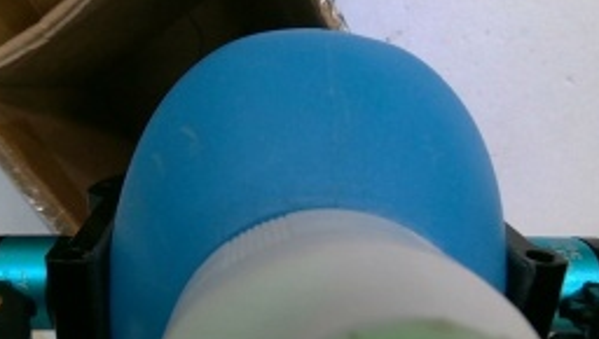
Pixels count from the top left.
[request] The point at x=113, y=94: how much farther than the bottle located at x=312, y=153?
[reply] About 8.3 inches
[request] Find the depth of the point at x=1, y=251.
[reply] About 3.1 inches
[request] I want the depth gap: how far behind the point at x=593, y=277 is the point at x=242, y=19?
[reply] About 7.9 inches
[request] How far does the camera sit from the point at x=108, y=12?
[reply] About 6.0 inches
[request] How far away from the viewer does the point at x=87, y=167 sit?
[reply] About 7.0 inches
